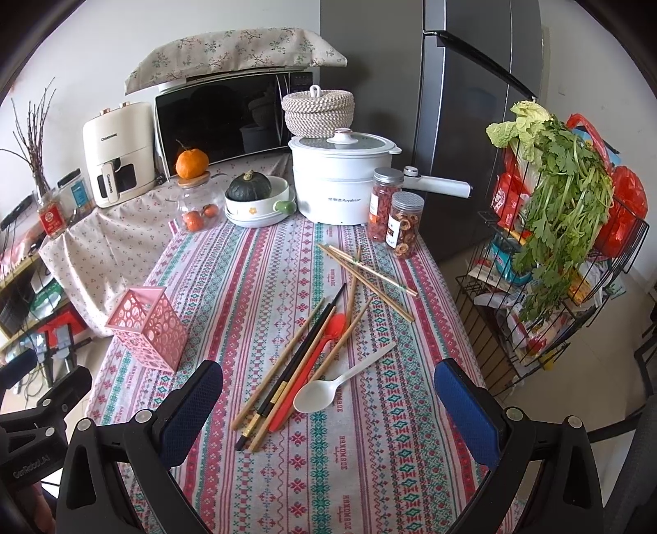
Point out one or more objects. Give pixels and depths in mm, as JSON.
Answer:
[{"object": "pink perforated basket", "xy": [150, 331], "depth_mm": 248}, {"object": "white plastic spoon", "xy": [329, 388], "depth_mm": 286}, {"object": "red spoon", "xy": [333, 328], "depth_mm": 352}, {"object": "striped tablecloth", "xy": [329, 473], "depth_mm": 214}]

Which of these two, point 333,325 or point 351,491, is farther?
point 333,325

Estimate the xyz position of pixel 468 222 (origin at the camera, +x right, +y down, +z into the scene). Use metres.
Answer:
(0.544, -0.264, 0.866)

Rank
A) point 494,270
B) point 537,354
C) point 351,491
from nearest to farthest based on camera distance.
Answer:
point 351,491 < point 537,354 < point 494,270

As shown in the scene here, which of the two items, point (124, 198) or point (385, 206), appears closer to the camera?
point (385, 206)

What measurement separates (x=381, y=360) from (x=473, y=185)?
751 mm

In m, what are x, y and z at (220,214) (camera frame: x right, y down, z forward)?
(-0.285, -0.194, 0.593)

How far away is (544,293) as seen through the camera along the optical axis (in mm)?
267

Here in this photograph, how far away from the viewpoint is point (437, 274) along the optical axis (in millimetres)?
448

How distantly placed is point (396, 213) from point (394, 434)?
1.139 ft

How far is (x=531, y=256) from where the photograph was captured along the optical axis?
0.25 m

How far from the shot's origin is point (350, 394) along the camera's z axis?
0.29 metres

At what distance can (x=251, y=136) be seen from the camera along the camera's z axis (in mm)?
597

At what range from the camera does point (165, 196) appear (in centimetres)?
59.4

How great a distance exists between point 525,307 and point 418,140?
510mm

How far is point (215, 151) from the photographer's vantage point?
0.57 meters

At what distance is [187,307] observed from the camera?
385 mm

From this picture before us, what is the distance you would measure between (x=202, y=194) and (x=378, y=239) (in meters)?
0.42
